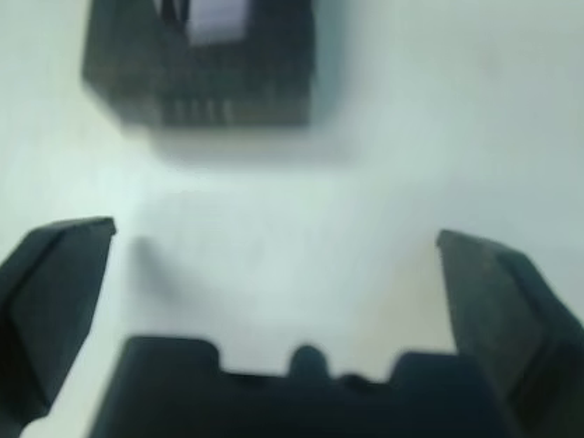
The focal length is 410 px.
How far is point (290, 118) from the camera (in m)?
0.117
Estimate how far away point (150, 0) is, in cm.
11.4
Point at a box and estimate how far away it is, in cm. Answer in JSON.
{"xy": [202, 72], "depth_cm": 10.8}
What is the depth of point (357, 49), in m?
0.124
